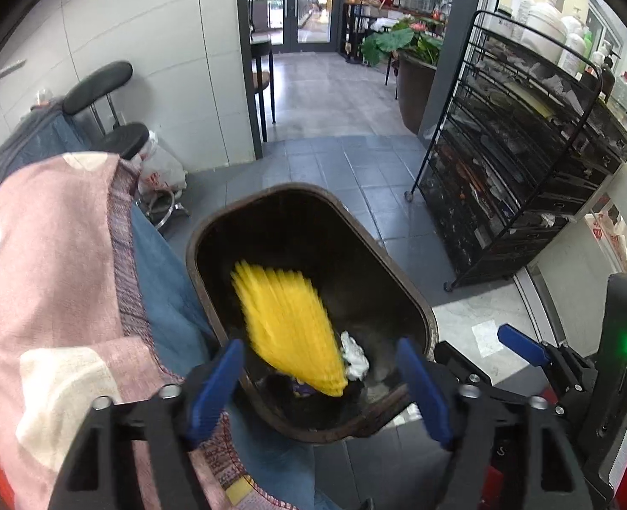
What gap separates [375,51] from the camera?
1354 mm

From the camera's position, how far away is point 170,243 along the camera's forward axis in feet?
3.145

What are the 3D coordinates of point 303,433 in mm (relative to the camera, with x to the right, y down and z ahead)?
(-10, 158, 192)

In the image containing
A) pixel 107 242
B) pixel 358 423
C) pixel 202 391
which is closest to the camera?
pixel 202 391

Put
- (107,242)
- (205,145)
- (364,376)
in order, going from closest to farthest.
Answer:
(107,242) < (364,376) < (205,145)

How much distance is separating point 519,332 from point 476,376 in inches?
3.63

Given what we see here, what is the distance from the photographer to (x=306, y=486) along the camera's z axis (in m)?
0.174

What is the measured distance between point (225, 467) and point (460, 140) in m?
0.961

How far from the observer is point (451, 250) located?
891mm

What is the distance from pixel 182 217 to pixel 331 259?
0.876m

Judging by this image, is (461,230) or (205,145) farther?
(205,145)

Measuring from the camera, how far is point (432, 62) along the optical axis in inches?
48.63

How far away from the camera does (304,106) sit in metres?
1.921

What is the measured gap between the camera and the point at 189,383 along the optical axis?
0.076m

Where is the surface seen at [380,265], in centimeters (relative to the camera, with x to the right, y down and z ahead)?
(7.9, 1.2, 30.5)

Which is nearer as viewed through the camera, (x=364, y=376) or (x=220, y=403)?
(x=220, y=403)

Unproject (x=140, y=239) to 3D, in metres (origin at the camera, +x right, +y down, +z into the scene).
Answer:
(-0.208, -0.022, 0.262)

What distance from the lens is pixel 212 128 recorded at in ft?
3.372

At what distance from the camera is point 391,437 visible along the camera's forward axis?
59.8 centimetres

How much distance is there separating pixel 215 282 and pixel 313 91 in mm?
2397

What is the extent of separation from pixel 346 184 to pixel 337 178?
0.056 metres

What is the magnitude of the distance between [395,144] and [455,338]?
1.110 meters
